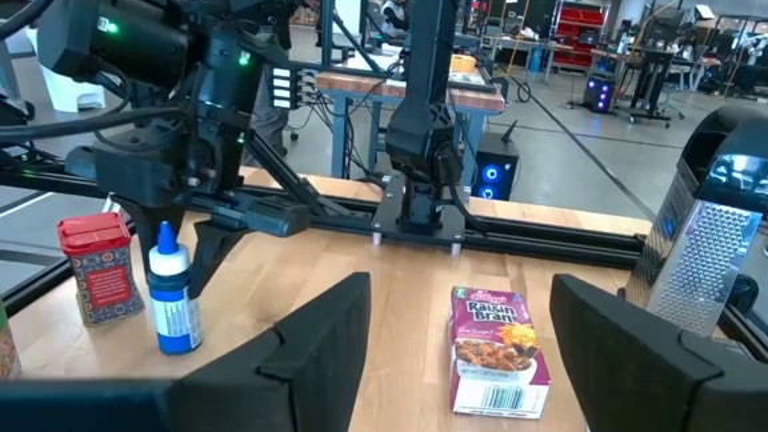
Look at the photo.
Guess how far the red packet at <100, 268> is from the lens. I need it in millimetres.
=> 370 millimetres
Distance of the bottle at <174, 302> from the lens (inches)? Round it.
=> 14 inches
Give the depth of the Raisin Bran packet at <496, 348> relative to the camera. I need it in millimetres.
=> 363 millimetres
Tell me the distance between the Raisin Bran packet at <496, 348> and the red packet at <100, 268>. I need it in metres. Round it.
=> 0.35 metres
